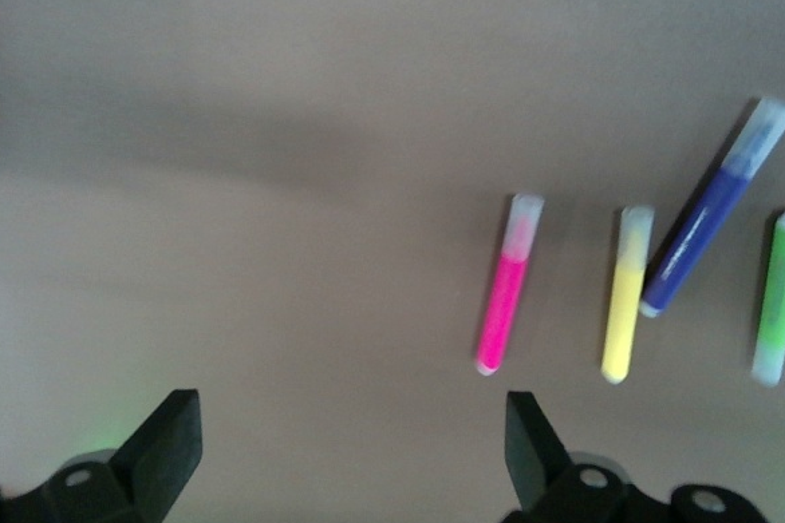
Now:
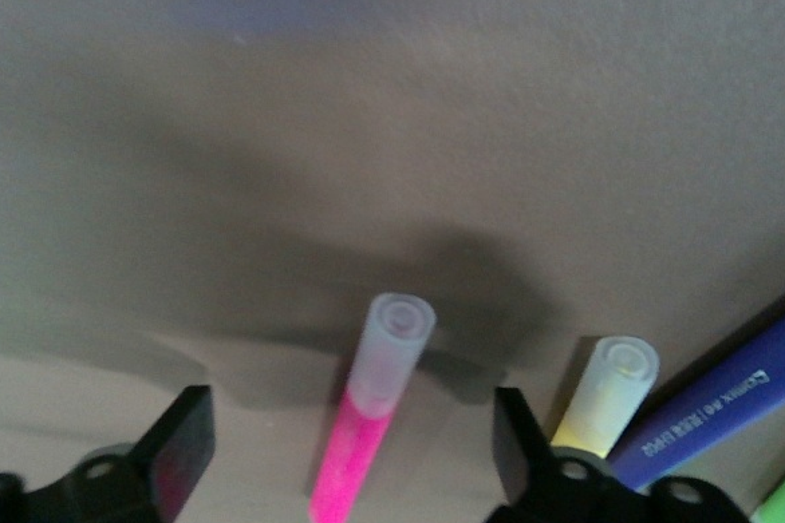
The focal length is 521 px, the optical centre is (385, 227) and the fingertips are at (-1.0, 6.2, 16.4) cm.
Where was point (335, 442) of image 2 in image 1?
[497, 283]
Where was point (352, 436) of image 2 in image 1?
[507, 277]
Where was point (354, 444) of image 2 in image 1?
[508, 283]
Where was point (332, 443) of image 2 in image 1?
[496, 284]
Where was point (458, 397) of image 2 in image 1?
[562, 246]
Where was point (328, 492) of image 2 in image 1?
[497, 324]
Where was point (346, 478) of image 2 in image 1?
[504, 311]
